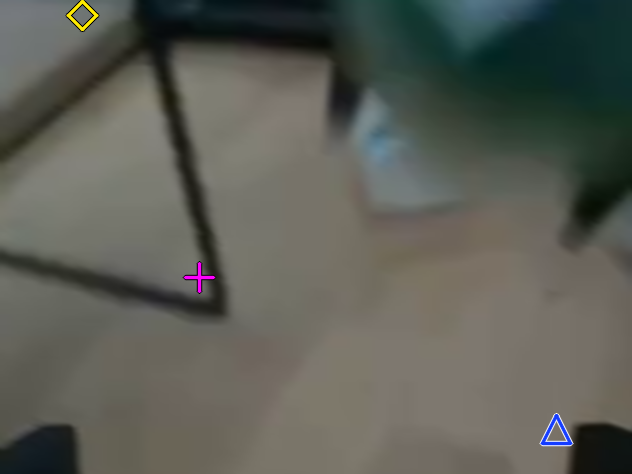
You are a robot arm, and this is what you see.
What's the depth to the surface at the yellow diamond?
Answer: 31.9 centimeters
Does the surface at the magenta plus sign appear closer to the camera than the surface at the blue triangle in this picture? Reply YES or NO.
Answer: NO
